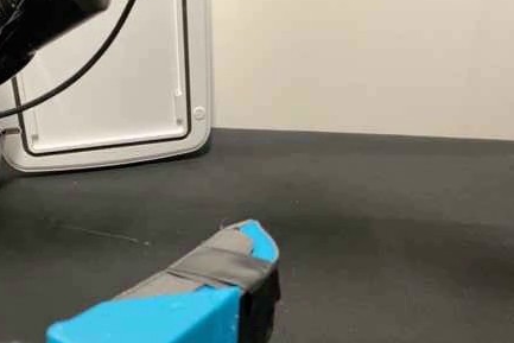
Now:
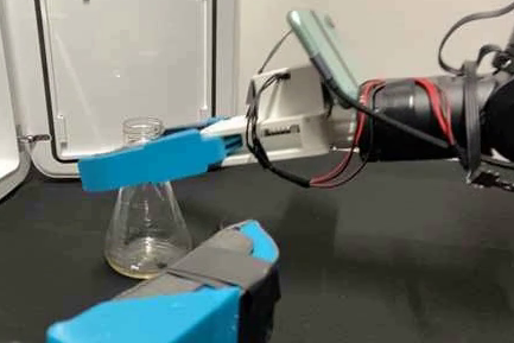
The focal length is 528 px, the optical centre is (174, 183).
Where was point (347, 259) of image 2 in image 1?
[328, 241]
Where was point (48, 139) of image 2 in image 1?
[18, 132]
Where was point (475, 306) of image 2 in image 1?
[458, 282]
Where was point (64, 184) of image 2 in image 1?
[39, 178]
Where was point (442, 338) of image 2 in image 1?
[427, 316]
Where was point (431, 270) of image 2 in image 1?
[413, 247]
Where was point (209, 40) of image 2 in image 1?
[179, 24]
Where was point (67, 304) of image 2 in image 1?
[42, 302]
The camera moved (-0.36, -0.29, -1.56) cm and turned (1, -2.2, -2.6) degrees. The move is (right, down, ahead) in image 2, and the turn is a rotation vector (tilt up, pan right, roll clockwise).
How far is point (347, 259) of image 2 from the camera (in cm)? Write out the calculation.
In image 1: (328, 241)
Lens distortion: small
With the camera's turn undone = (328, 241) rotated by (-1, 2.2, 2.6) degrees = (348, 259)
Shift in x = 348 − 347 = 1 px, too small to triangulate
Depth ≈ 49.3 cm
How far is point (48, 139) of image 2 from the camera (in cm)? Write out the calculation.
In image 1: (18, 132)
Lens distortion: small
With the camera's turn undone = (18, 132) rotated by (-1, 2.2, 2.6) degrees = (42, 135)
Shift in x = 42 − 48 = -6 px, too small to triangulate
Depth ≈ 69.8 cm
